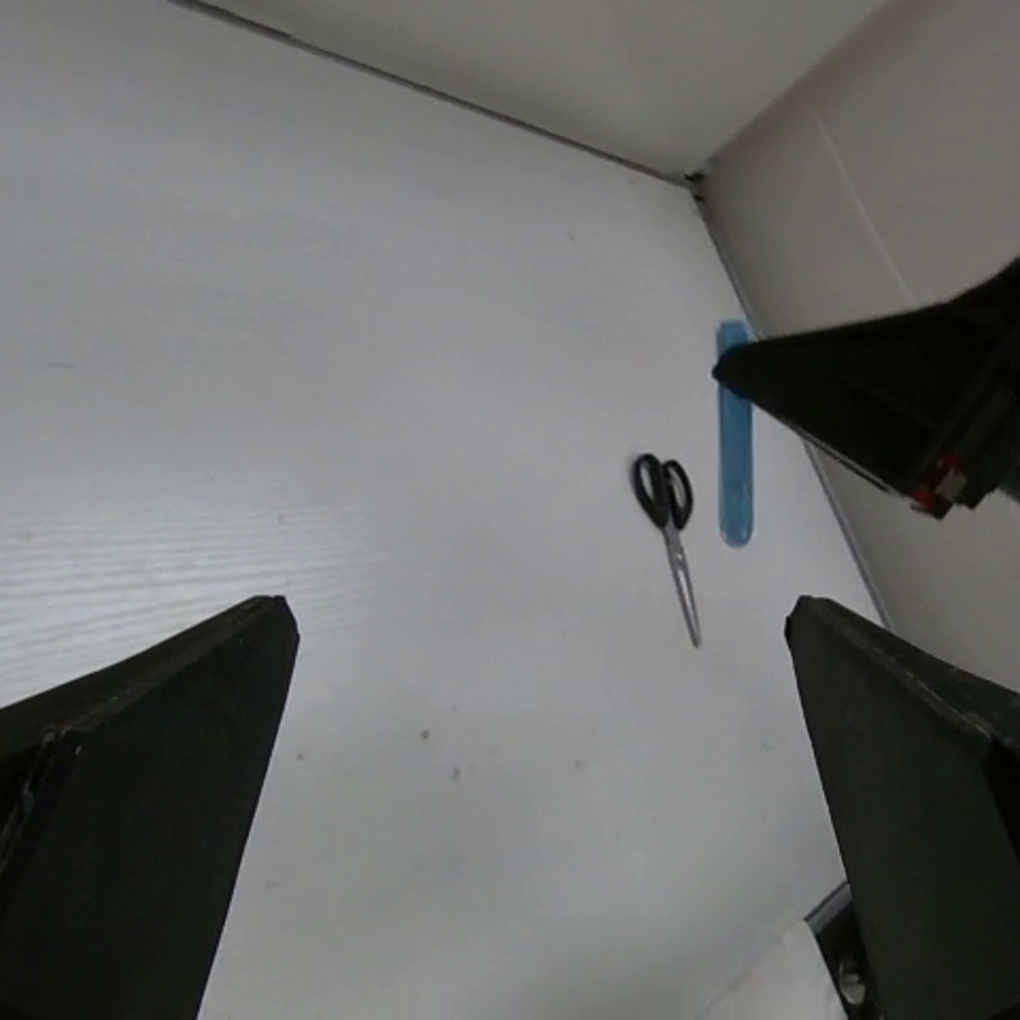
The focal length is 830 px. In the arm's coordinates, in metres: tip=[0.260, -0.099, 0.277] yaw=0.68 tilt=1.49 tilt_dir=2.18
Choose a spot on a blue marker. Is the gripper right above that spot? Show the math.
Blue marker: pixel (734, 413)
Spot straight below the gripper: (112, 853)
Error right in the image: about 0.113 m
Error up in the image: about 0.129 m
Image right, in the arm's axes = (cos(yaw), sin(yaw)) = (cos(0.68), sin(0.68)) = (0.778, 0.629)
Image up, in the arm's axes = (-sin(yaw), cos(yaw)) = (-0.629, 0.778)
Move = error right * image right + error up * image up = 0.113 * (0.778, 0.629) + 0.129 * (-0.629, 0.778) = (0.007, 0.171) m
Target = tip + move = (0.260, -0.099) + (0.007, 0.171) = (0.267, 0.072) m
Distance to move = sqrt(0.007^2 + 0.171^2) = 0.171 m
Lined up (within 0.02 m)? 0.171 >= 0.02, so no
